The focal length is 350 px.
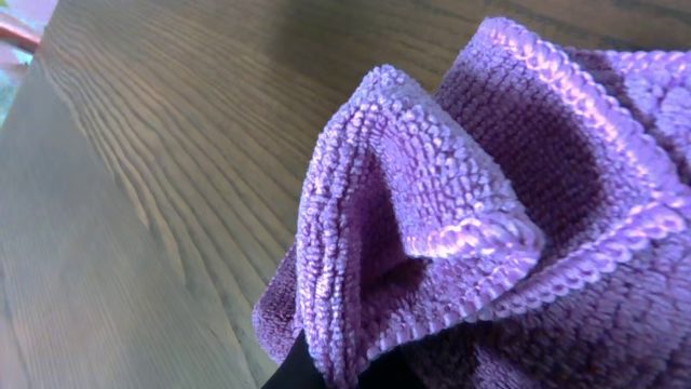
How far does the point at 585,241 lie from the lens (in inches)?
3.29

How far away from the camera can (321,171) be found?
0.075 m

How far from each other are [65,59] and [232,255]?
15.72 inches

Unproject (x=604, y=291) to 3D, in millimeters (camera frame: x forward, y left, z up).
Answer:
(91, -69, -26)

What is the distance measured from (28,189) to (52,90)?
12.3 cm

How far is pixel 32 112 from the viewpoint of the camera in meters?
0.434

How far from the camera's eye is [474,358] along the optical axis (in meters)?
0.100

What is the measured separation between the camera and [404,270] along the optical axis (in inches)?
3.27

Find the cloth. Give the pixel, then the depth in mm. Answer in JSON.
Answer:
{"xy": [433, 205], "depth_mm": 70}

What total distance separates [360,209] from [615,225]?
2.37 inches

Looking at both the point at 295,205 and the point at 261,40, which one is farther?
the point at 261,40

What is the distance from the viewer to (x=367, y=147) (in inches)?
2.94

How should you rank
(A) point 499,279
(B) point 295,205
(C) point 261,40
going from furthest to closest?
(C) point 261,40
(B) point 295,205
(A) point 499,279

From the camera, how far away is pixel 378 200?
0.261 ft

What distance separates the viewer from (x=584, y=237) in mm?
84

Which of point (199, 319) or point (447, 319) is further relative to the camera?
point (199, 319)

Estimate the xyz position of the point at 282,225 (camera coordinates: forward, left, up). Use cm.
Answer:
(18.1, 3.1, -1.7)

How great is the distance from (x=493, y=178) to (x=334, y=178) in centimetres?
3.1
